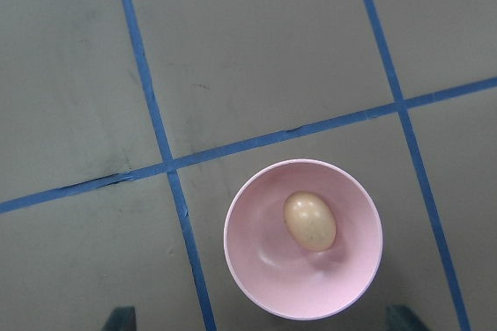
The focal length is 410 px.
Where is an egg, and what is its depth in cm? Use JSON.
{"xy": [308, 216], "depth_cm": 37.0}
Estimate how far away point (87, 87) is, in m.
0.414
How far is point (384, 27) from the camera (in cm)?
42.0
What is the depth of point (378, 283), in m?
0.400
